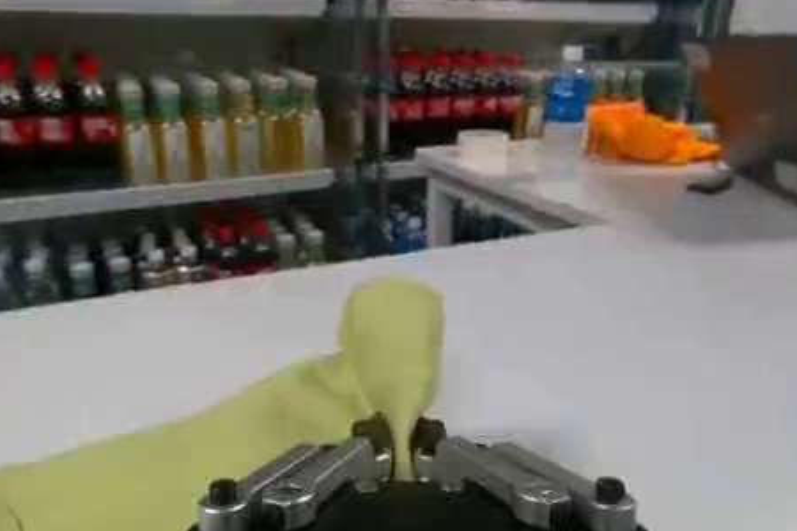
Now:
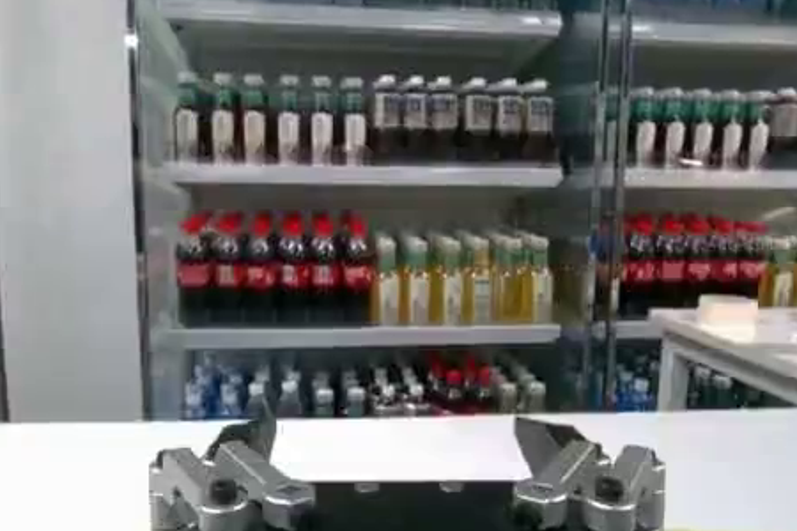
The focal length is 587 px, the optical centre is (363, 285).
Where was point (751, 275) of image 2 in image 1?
[509, 109]
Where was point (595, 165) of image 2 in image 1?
out of view
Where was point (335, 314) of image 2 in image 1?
[77, 175]
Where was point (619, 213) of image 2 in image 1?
[384, 47]
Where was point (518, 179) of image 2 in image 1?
[279, 8]
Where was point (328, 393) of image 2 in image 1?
[87, 268]
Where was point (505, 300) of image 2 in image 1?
[274, 146]
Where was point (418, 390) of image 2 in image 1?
[191, 251]
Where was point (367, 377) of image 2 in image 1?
[131, 245]
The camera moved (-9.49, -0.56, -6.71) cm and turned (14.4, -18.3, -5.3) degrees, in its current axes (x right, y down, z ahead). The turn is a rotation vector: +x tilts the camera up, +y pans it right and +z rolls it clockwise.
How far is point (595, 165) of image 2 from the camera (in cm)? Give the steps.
Same point in image 1: out of view, so can't triangulate
Depth by eye ≈ 122.5 cm
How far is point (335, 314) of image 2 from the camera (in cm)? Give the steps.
Same point in image 1: (77, 175)
Lens distortion: small
Corrected for the turn = (77, 175) rotated by (-14.4, 18.3, 5.3) degrees = (291, 313)
Disparity in x = 291 - 335 = -44 px
Pixels from centre = 291 - 363 = -72 px
Depth = (focal length · move right - pixels from centre · move ahead) / disparity = (587 · (-9.49) - (-72) · (-6.71)) / (-44) = (-5570.63 - 483.12) / (-44) = -6053.75 / (-44) = 137.6 cm
